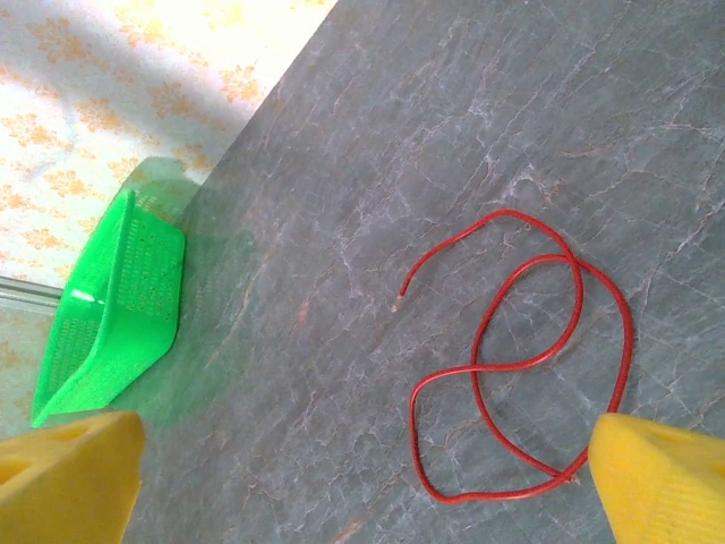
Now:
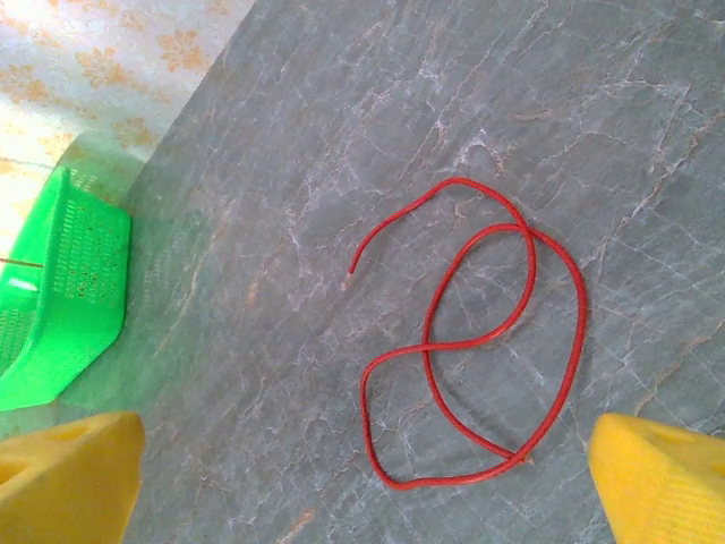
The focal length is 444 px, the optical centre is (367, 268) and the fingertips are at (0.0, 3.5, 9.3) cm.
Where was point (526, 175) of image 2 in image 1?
[573, 209]
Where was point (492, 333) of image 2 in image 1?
[539, 357]
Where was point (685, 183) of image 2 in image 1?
out of view
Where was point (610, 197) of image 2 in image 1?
[655, 232]
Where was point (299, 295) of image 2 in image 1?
[350, 314]
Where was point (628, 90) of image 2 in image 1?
[673, 132]
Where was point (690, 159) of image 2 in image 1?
out of view
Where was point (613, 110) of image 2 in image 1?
[658, 151]
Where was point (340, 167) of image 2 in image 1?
[391, 195]
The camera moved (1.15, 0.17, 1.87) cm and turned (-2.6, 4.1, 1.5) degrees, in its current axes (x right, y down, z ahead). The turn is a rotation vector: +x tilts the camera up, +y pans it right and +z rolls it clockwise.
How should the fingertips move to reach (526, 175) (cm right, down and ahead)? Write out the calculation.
In image 1: (573, 209)
Lens distortion: small
With the camera's turn undone = (573, 209) rotated by (2.6, -4.1, -1.5) degrees = (535, 186)
Shift in y = 186 - 175 = 11 px
Pixels from centre = 186 - 268 = -82 px
Depth = (focal length · move down - pixels from centre · move ahead) / shift = (444 · 0.17 - (-82) · 1.87) / 11 = (75.48 - (-153.34)) / 11 = 228.82 / 11 = 20.8 cm
Right of the camera = (x - centre x) · depth / focal length = (526 - 367) · 20.8 / 444 = 7.4 cm
Down from the camera = (y - centre y) · depth / focal length = (175 - 268) · 20.8 / 444 = -4.4 cm
Offset = (right, down, depth) - fingertips = (7.4, -4.4, 20.8) - (0.0, 3.5, 9.3) = (7.4, -7.9, 11.5) cm
Would the fingertips close on that exact spot? no
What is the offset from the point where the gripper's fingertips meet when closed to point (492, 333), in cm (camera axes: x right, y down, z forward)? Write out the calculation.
In image 1: (539, 357)
Lens distortion: small, but the shift is too small to rely on once the turn is undone
Depth ≈ 19.5 cm
Right of the camera = (x - centre x) · depth / focal length = (492 - 367) · 19.5 / 444 = 5.5 cm
Down from the camera = (y - centre y) · depth / focal length = (333 - 268) · 19.5 / 444 = 2.9 cm
Offset = (right, down, depth) - fingertips = (5.5, 2.9, 19.5) - (0.0, 3.5, 9.3) = (5.5, -0.6, 10.2) cm
Would the fingertips close on that exact spot? no
